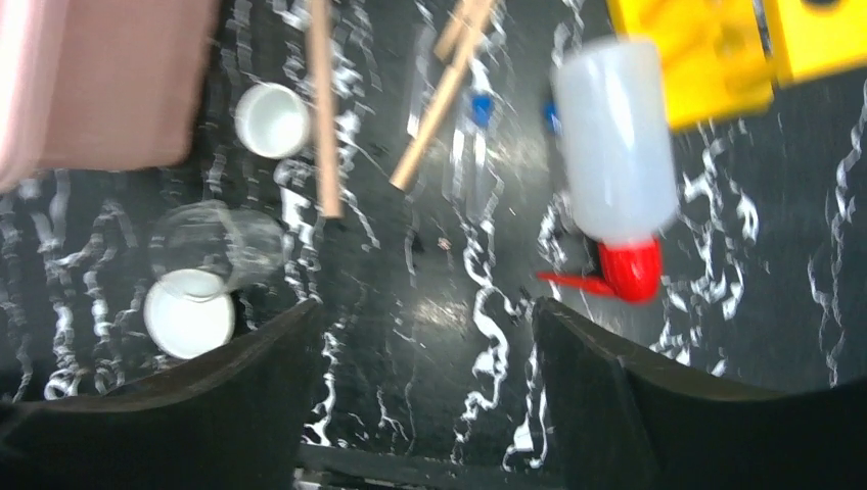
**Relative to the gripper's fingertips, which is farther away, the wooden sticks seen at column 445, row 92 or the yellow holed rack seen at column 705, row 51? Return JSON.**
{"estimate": "yellow holed rack"}

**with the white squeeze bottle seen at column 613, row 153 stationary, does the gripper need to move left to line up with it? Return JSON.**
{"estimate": false}

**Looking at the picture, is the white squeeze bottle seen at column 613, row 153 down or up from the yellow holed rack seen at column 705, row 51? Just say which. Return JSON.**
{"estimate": "down"}

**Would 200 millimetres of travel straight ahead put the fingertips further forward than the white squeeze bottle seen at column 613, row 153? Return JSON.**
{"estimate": true}

